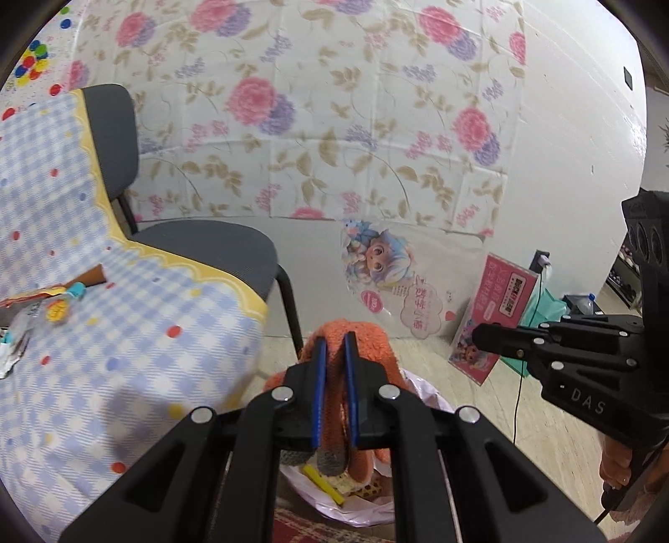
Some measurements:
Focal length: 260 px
Camera-to-grey chair at (209, 247) range? Measure in mm. Use a full sentence. The grey chair at (209, 247) lies at roughly 327mm from the camera.
How distant is the grey chair at (209, 247) from the point at (262, 150)? Measure in mm. Use a full sentence. The estimated distance from the grey chair at (209, 247) to the point at (262, 150) is 285mm.
Which is at less depth: the point at (252, 138) or the yellow strip at (324, 485)? Use a full sentence. Weighing the point at (252, 138) against the yellow strip at (324, 485) for camera distance, the nearer is the yellow strip at (324, 485).
The point at (515, 158) to the yellow strip at (324, 485), how far? Measure in mm. Use a full sentence. The estimated distance from the yellow strip at (324, 485) to the point at (515, 158) is 809mm.
How far off is the point at (363, 371) from the point at (493, 172)? Measure in mm. Use a full sentence. Going straight from the point at (493, 172) to the point at (363, 371) covers 666mm.
how much farther is the point at (415, 229) compared to the point at (262, 150)
Measure in mm. Use a full sentence. The depth offset of the point at (415, 229) relative to the point at (262, 150) is 129mm.
whats closer to the camera the point at (493, 172) or the point at (363, 371)
Use a full sentence. Checking the point at (493, 172) against the point at (363, 371), the one with less depth is the point at (363, 371).
Along the optical axis, what's the offset from the point at (389, 390) to the point at (515, 158)? Measure in mm. Answer in a sentence. The distance from the camera to the point at (515, 158) minus the distance to the point at (389, 390) comes out to 416mm.
